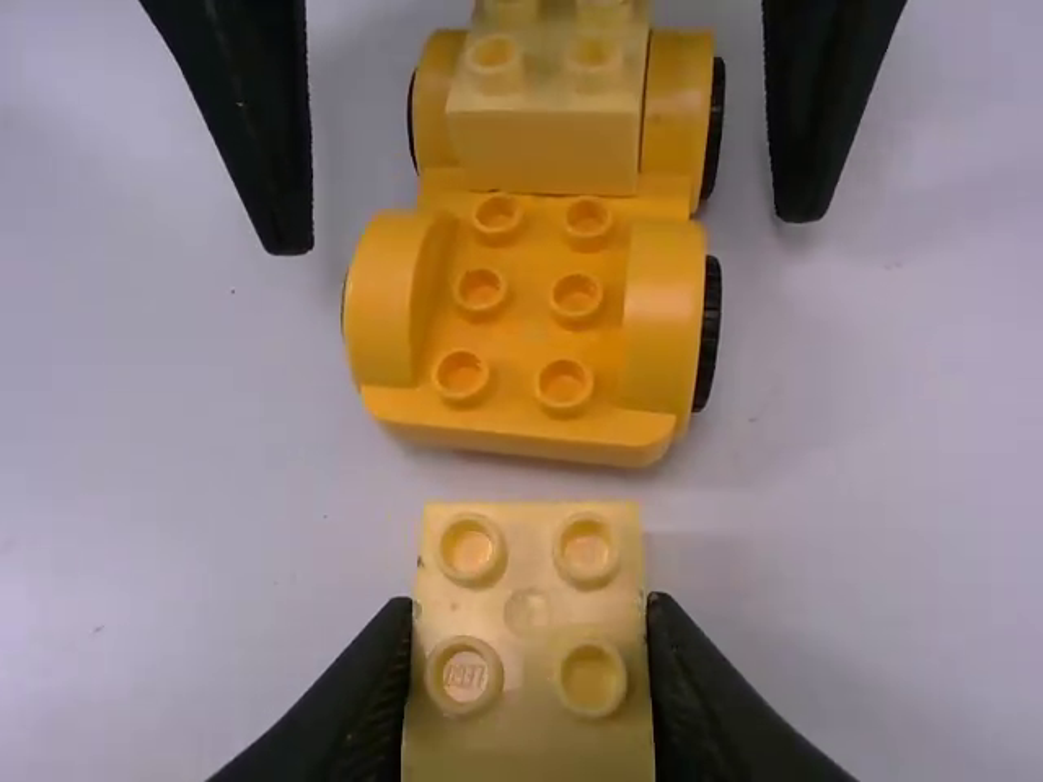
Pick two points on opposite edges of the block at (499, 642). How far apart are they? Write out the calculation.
True size ~ 3.0 cm
Endpoints: (414, 642), (644, 642)
Size in pixels = 644 - 414 = 230 px
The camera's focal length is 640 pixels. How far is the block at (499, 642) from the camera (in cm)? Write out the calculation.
Depth = focal length * true size / size in pixels = 640 * 3.0 / 230 = 8.3 cm
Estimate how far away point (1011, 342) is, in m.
0.12
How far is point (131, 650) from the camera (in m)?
0.11
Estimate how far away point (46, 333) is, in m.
0.14
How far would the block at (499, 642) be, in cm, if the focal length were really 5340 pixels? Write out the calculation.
Depth = focal length * true size / size in pixels = 5340 * 3.0 / 230 = 69.7 cm
